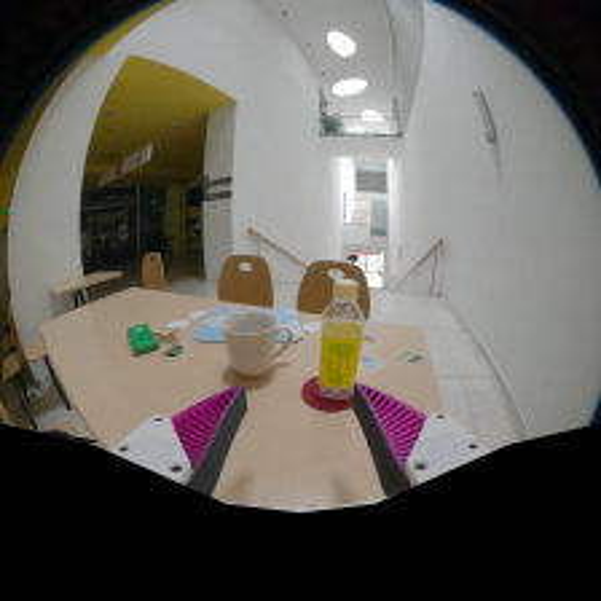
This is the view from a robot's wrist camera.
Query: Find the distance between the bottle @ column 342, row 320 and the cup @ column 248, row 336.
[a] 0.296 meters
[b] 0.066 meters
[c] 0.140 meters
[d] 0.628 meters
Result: [c] 0.140 meters
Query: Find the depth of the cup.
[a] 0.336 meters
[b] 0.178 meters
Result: [a] 0.336 meters
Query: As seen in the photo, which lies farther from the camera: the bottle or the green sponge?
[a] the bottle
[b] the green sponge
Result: [b] the green sponge
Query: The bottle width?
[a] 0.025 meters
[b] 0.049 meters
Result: [b] 0.049 meters
